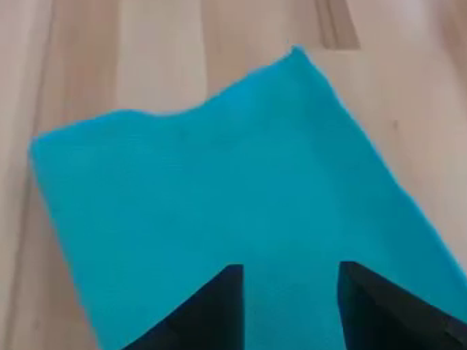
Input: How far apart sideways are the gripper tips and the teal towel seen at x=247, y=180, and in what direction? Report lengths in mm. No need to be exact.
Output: 11 mm left
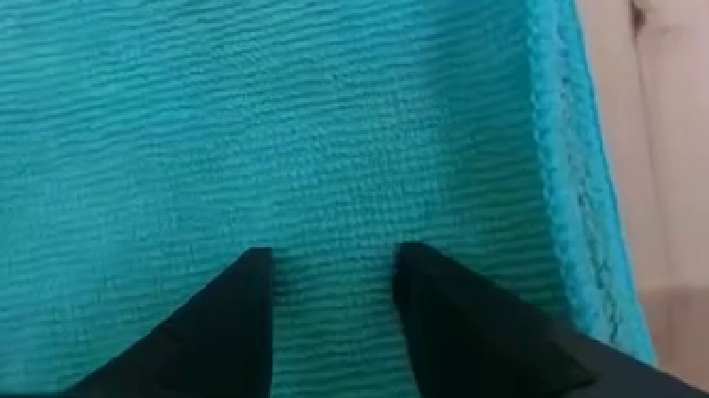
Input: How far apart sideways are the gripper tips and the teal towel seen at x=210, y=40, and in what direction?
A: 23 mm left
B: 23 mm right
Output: A
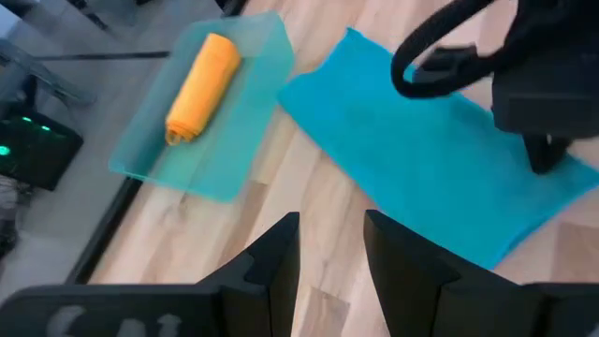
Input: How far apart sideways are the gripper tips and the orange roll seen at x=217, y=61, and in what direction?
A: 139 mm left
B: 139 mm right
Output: A
